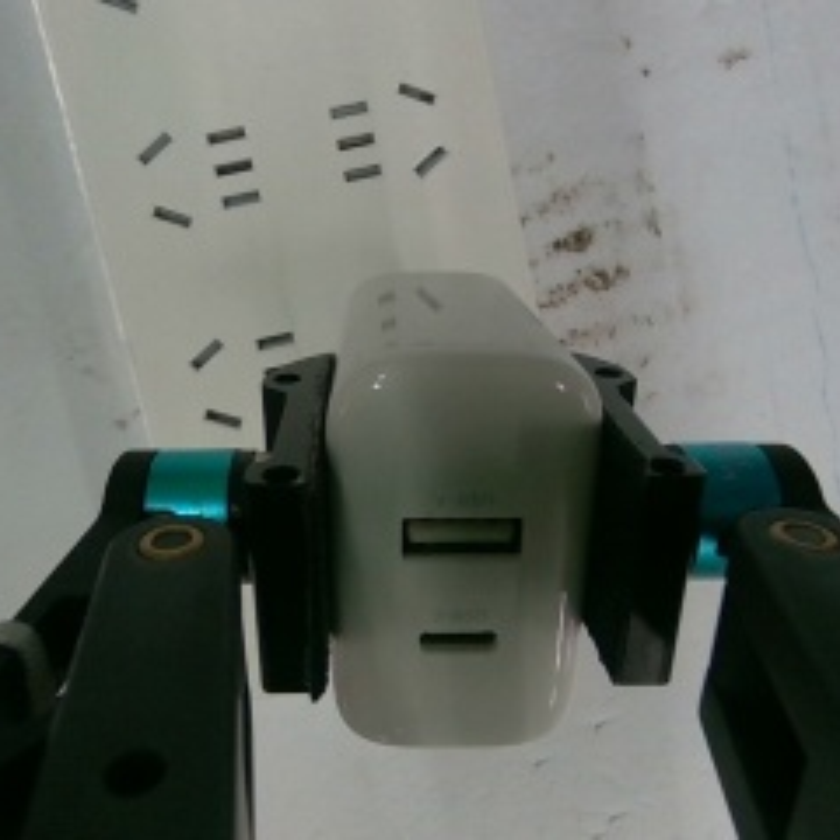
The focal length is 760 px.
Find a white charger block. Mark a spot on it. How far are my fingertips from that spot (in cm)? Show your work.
Where the fingertips would meet: at (426, 463), depth ≈ 11.2 cm
White charger block: at (463, 421), depth ≈ 8.6 cm
Ahead = object depth - fingertip depth = 8.6 - 11.2 = -2.6 cm
Right of the fingertips ≈ 0.2 cm
Down from the fingertips ≈ -0.6 cm
Distance = √(ahead² + right² + down²) = √((-2.6)² + 0.2² + (-0.6)²) = 2.7 cm
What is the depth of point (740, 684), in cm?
7.2
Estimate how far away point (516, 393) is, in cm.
8.5
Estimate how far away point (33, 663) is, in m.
0.07
